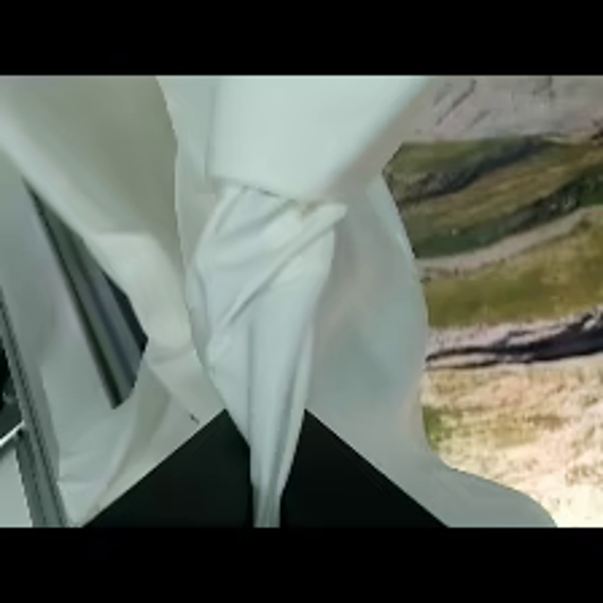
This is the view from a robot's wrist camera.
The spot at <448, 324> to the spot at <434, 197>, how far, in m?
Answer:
0.121 meters
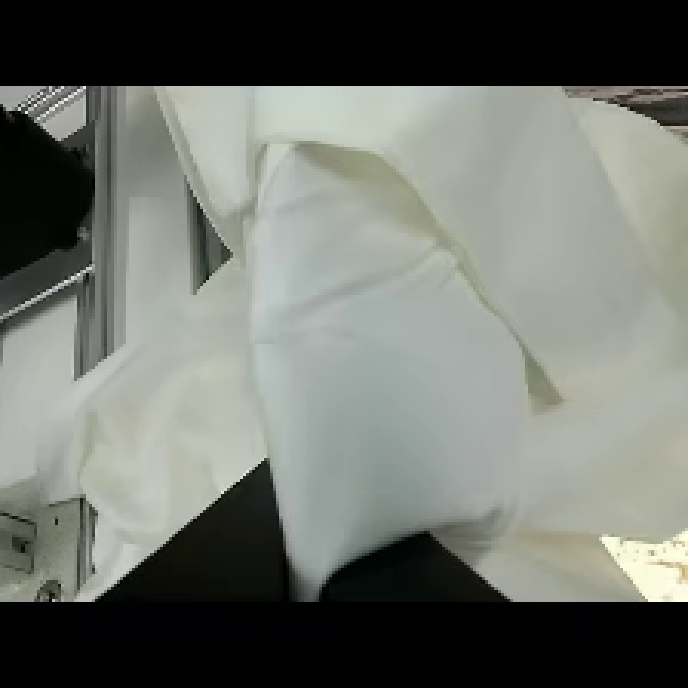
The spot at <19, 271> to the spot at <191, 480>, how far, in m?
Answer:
0.309 meters
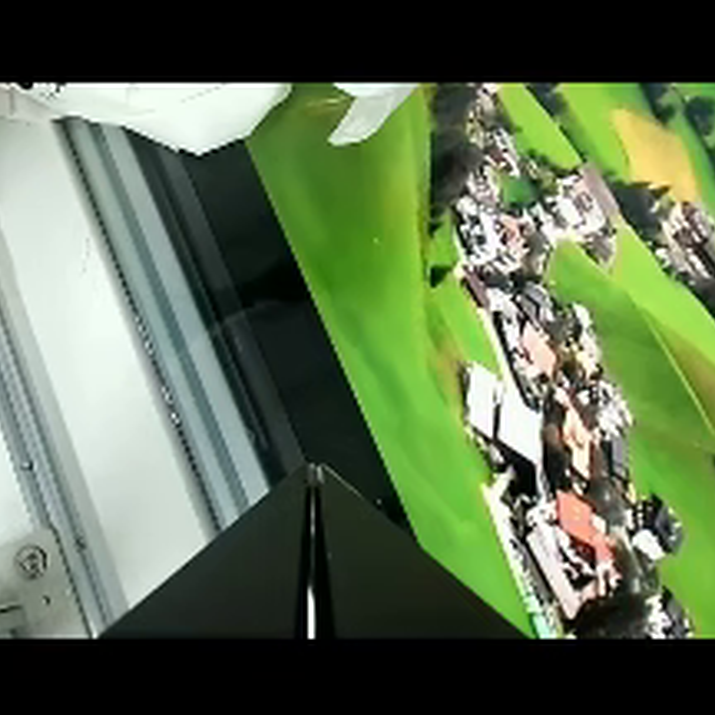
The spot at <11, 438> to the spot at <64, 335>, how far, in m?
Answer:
0.074 meters
